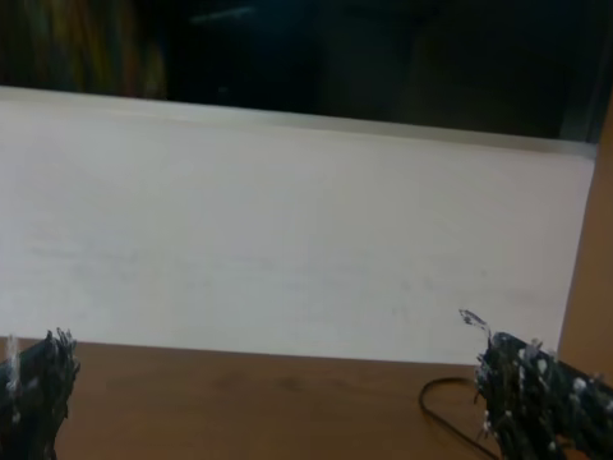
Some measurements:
Does the camera see pixel (502, 42) from a shorter distance than pixel (543, 386)? True or false?
False.
Let me check the distance from pixel (549, 373) to pixel (370, 363). (in cm) Just the number.
63.9
Could you work out the distance between pixel (543, 386) and pixel (196, 221) (cm)? Just the number.
57.3
Which one's further back, pixel (114, 261) or pixel (549, 373)?
pixel (114, 261)
What depth would a depth sensor at the camera report for pixel (370, 363) (cm)? Just the number.
68.5
is pixel (196, 221) further away than 100 centimeters from cam
True or false?
False.
Give me the depth of pixel (450, 45). (in cm) Just the number.
64.1
